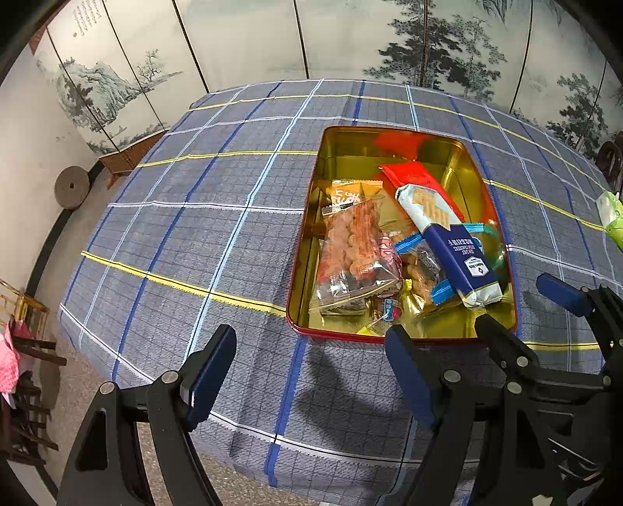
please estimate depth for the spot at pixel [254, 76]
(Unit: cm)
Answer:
approx. 82.5 centimetres
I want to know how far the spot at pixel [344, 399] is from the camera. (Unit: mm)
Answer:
approx. 166 millimetres
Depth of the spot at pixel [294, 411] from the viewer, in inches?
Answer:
approx. 6.5 inches
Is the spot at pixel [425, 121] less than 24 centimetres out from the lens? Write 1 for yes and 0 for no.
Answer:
0
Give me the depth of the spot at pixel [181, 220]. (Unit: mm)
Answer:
approx. 279 millimetres
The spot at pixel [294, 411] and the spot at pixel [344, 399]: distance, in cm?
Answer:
approx. 4.0 centimetres
